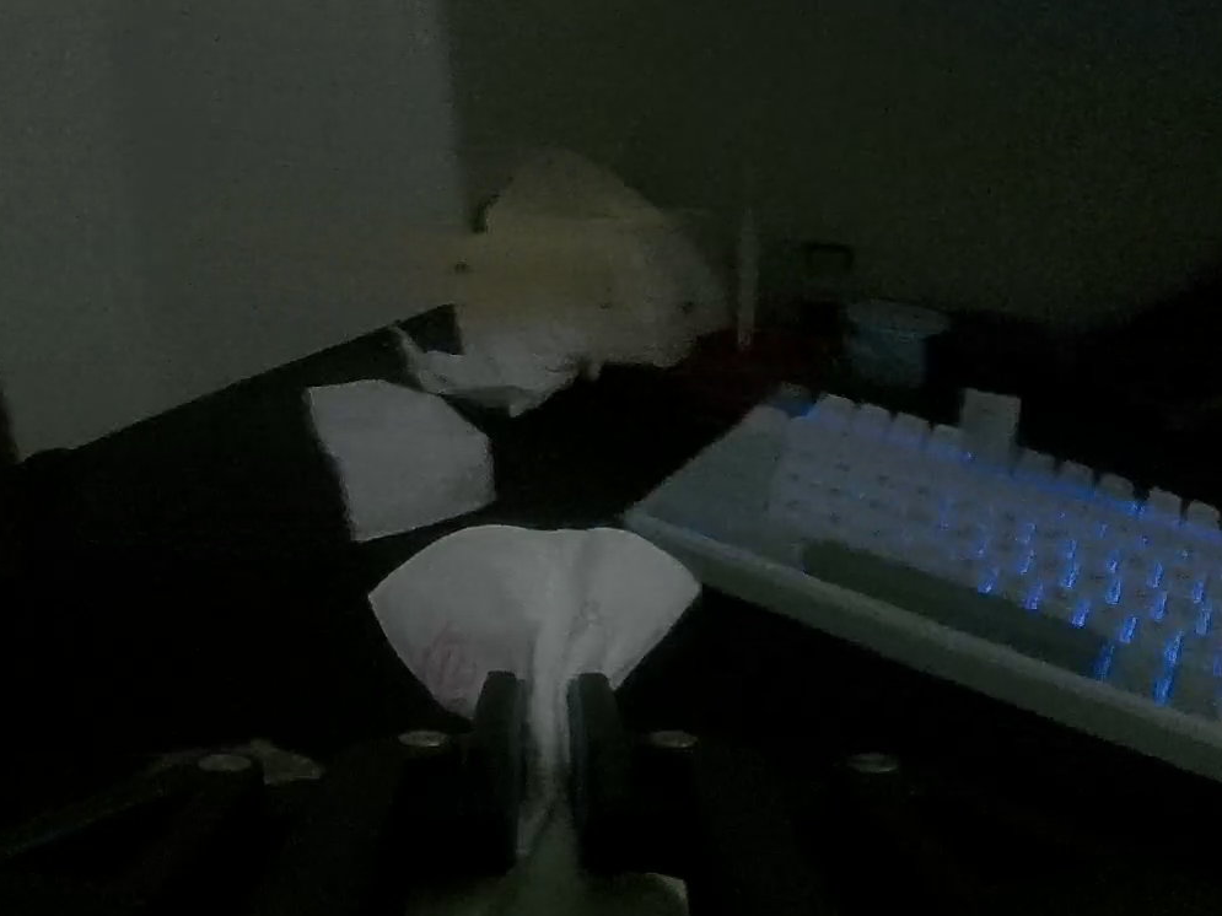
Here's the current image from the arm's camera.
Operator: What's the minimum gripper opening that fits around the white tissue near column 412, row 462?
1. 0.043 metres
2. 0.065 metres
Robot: 2
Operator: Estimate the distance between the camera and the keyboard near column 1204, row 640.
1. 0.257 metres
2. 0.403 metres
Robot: 1
